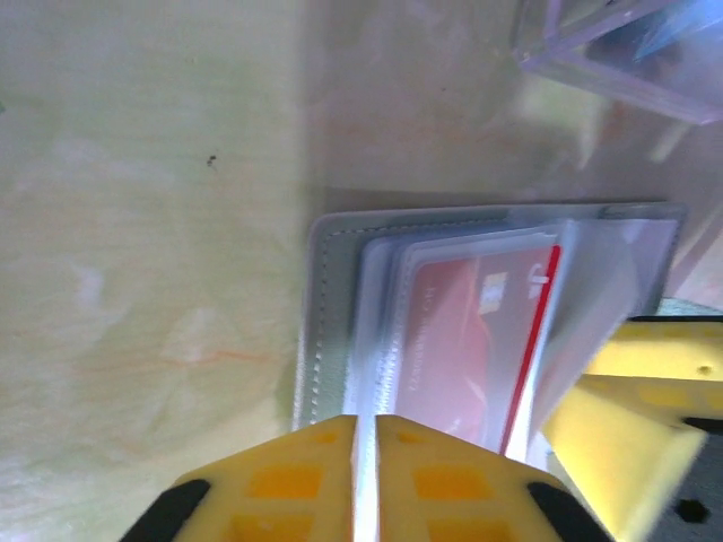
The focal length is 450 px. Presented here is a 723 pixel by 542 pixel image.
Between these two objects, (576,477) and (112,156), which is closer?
(112,156)

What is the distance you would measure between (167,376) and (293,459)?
31 millimetres

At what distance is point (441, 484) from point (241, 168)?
0.062 meters

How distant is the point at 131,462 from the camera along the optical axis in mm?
87

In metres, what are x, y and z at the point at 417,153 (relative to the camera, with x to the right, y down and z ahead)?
(0.012, -0.026, 0.097)

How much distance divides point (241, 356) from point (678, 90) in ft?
0.475

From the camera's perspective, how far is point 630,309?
0.163 m

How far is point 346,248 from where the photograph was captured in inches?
3.62

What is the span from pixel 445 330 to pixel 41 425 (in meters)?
0.082

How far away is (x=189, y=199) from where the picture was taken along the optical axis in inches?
2.98

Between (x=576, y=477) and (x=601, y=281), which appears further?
(x=601, y=281)

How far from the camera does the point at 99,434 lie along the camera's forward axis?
8.2 centimetres

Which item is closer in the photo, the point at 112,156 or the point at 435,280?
the point at 112,156

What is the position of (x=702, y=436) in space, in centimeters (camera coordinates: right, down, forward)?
(7.0, 3.4, 9.0)

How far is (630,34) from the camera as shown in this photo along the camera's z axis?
100 mm

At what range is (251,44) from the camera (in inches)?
2.84

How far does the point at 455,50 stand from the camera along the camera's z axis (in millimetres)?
93

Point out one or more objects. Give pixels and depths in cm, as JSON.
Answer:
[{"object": "red card", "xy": [463, 338], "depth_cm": 11.1}, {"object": "card holder", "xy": [322, 326], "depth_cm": 9.5}]
